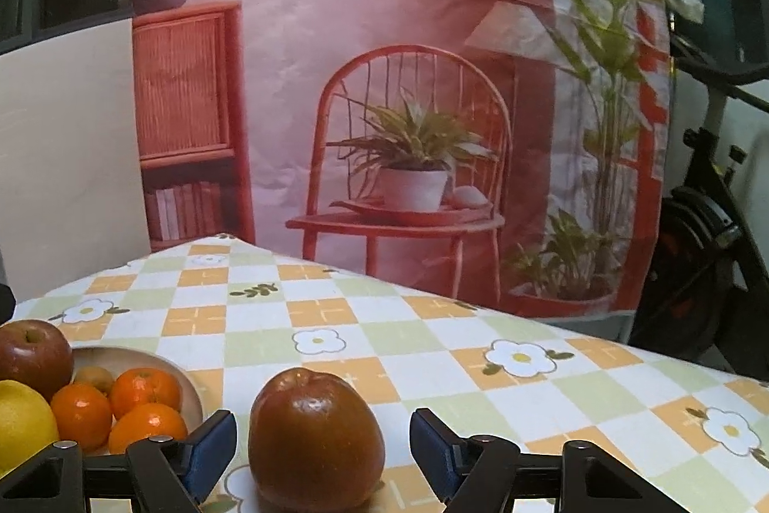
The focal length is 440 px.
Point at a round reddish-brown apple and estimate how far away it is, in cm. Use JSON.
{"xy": [315, 438], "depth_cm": 16.7}
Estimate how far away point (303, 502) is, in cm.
16.7
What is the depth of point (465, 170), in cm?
82.0
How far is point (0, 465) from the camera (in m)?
0.14
